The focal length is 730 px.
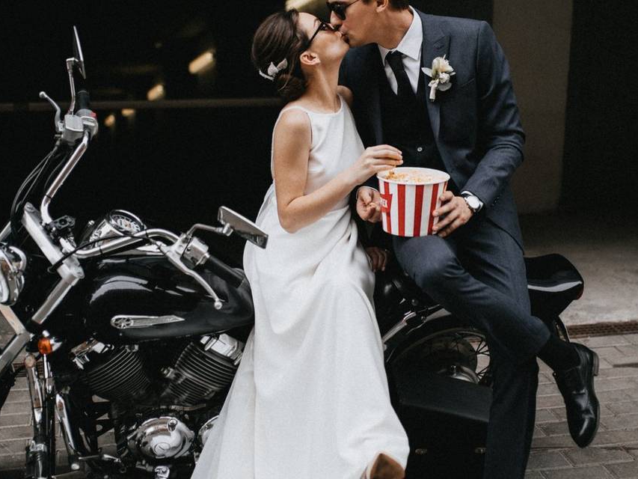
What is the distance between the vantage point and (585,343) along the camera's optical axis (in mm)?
4814

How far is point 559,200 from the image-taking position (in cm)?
832

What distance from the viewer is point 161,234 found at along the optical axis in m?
2.40

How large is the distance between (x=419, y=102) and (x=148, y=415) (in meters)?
1.66

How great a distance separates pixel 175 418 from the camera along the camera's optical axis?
280cm

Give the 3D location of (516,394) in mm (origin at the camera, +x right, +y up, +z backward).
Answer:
(737, -579, -2748)

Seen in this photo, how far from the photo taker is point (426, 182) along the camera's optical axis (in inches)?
97.1

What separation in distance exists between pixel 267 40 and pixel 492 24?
528 centimetres

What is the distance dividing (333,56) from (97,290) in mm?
1235

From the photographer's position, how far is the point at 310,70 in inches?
110

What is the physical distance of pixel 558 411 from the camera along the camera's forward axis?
3.90m

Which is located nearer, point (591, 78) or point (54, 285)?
point (54, 285)

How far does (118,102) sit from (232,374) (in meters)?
5.92

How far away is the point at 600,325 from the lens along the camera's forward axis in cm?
508

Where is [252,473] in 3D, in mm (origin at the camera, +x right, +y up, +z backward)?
(-250, -878, -2758)

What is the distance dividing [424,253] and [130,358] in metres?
1.14

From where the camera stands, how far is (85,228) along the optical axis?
286 cm

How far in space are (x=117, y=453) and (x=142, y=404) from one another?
0.22 m

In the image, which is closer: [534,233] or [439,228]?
[439,228]

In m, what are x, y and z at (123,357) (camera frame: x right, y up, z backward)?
(-0.72, -0.43, -2.68)
